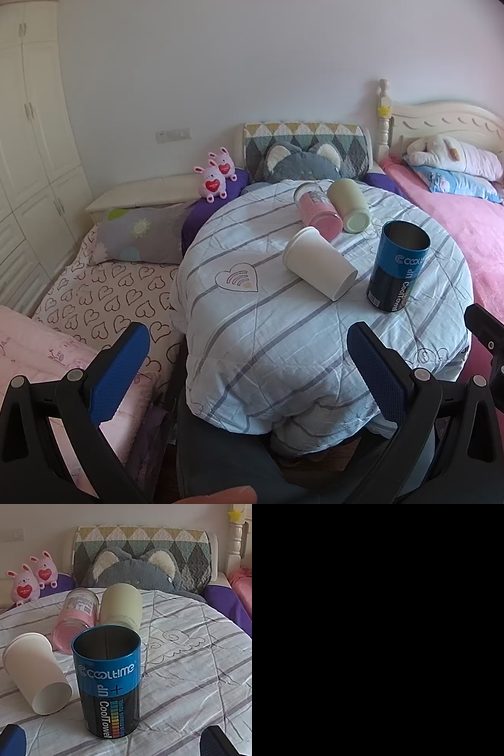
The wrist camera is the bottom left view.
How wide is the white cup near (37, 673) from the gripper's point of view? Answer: 6.0 centimeters.
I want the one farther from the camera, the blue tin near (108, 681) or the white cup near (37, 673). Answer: The white cup.
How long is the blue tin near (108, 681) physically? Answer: 12.2 centimeters.
